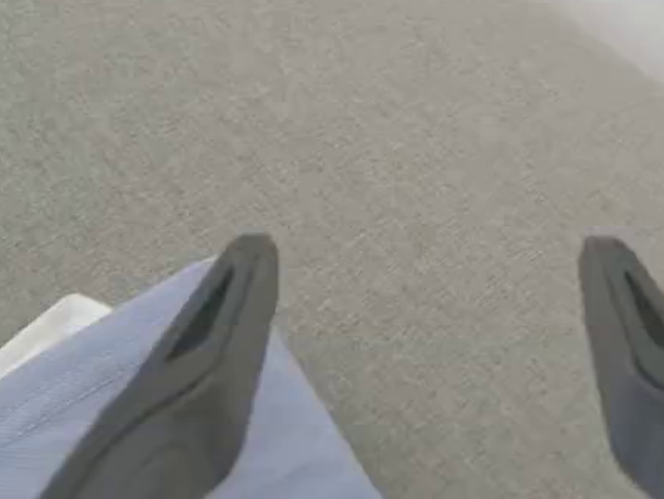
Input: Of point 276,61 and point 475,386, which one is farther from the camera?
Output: point 276,61
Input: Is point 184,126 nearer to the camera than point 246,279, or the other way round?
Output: point 246,279
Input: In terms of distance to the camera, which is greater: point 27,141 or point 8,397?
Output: point 27,141
